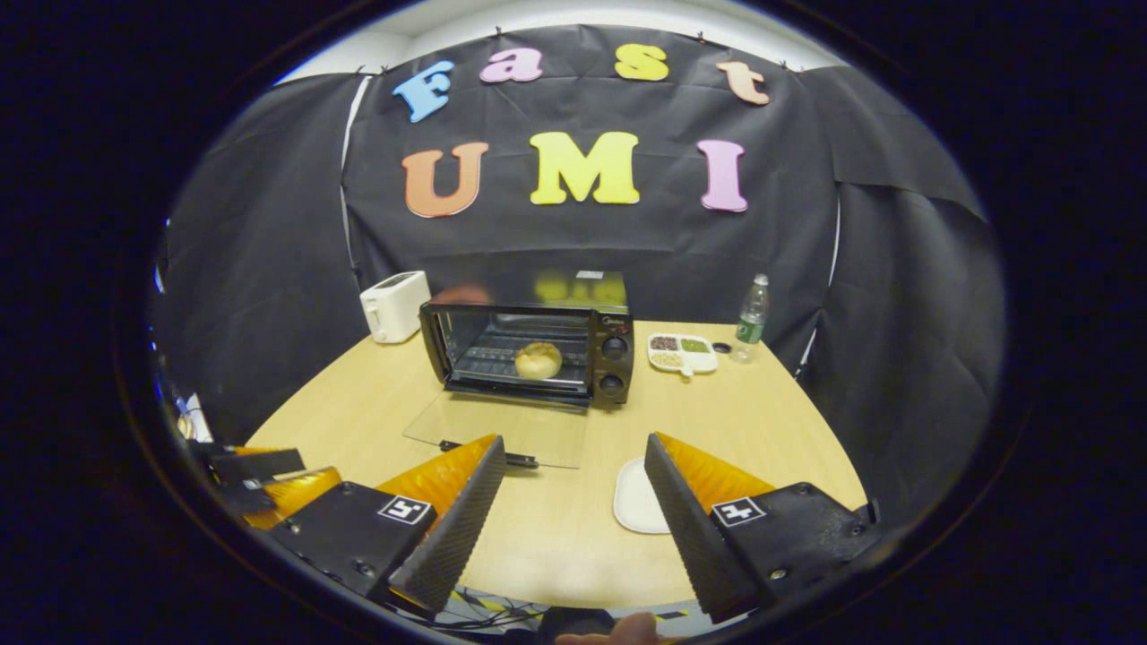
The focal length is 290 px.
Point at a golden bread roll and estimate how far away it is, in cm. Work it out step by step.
Position in the image: (539, 356)
Edge pixels: (515, 361), (561, 361)
Apparent size = 561 - 515 = 46 px
Actual size ≈ 8.5 cm
Depth = focal length × actual size / apparent size = 290 × 8.5 / 46 = 53.6 cm
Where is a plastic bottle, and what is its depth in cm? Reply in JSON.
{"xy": [754, 307], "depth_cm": 53.8}
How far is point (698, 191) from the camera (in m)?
0.796
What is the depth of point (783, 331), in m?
0.892
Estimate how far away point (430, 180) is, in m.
0.781
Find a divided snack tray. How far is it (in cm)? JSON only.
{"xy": [678, 352], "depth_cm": 61.1}
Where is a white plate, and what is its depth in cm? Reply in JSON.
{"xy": [639, 516], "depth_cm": 27.3}
